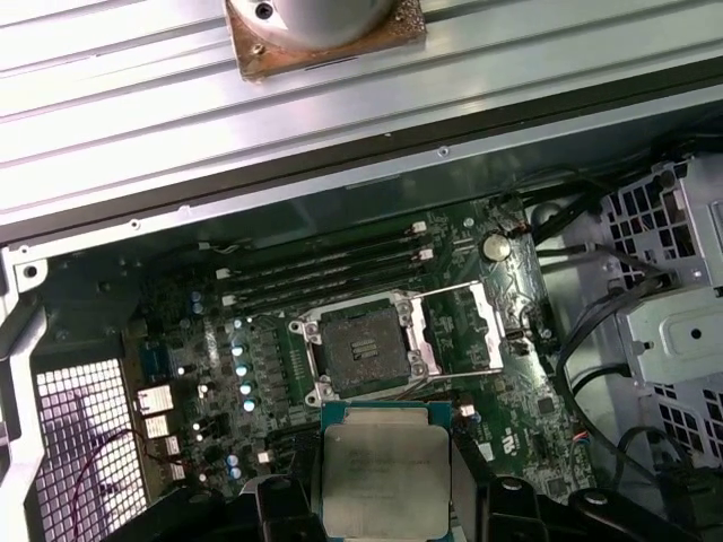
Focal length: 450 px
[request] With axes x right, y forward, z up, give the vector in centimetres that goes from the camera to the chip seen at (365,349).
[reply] (0.5, 33.3, -5.5)
